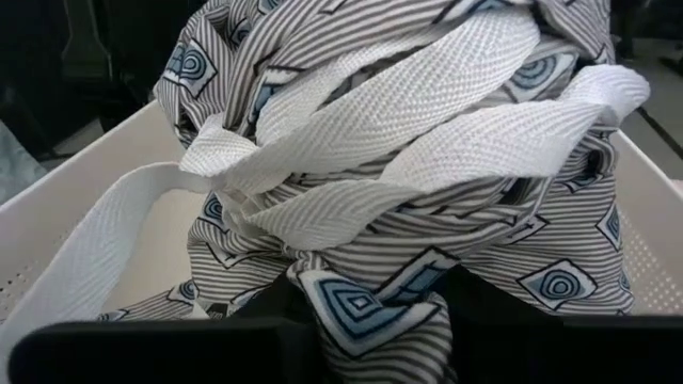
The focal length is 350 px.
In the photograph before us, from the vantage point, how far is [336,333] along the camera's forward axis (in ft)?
0.23

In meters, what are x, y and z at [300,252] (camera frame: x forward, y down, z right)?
(0.089, 0.016, -0.010)

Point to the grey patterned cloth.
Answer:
(363, 304)

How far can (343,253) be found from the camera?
0.08 metres

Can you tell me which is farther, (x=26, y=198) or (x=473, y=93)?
(x=26, y=198)

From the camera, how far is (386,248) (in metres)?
0.08

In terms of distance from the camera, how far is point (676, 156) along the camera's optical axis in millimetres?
2132

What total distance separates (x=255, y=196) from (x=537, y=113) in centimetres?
7.3

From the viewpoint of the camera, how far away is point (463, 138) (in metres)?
0.08

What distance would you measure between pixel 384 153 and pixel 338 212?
0.059 ft

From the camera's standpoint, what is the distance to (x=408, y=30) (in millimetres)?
84

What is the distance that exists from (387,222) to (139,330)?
5.7cm

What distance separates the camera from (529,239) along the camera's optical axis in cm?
10.3

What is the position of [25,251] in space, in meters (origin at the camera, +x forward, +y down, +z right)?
(0.151, 0.026, -0.138)

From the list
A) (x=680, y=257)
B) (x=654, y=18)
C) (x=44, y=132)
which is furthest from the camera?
(x=654, y=18)

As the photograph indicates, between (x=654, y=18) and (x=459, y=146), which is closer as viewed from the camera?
(x=459, y=146)

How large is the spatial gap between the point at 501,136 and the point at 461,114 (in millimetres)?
10

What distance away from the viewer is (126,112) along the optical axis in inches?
21.21
